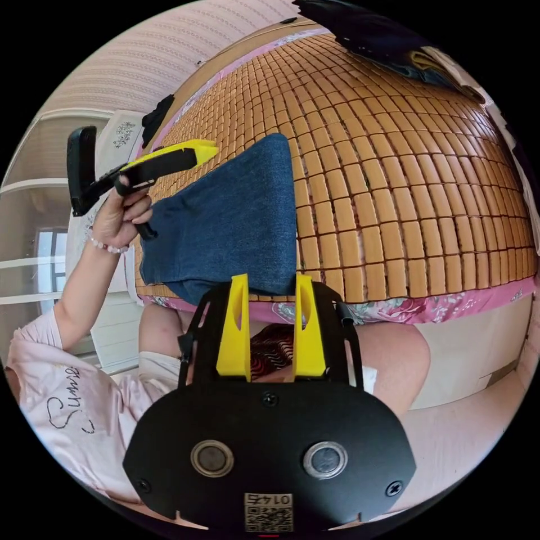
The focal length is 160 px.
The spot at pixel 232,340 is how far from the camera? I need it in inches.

Roughly 2.8 in from the viewpoint.

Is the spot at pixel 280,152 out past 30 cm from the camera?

No.

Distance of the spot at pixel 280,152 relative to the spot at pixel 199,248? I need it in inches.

7.8 in or so.

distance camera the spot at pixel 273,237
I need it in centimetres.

Somewhere near 17.3 cm.

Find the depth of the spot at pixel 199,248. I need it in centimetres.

Approximately 26.0 cm.

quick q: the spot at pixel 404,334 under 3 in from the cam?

No.

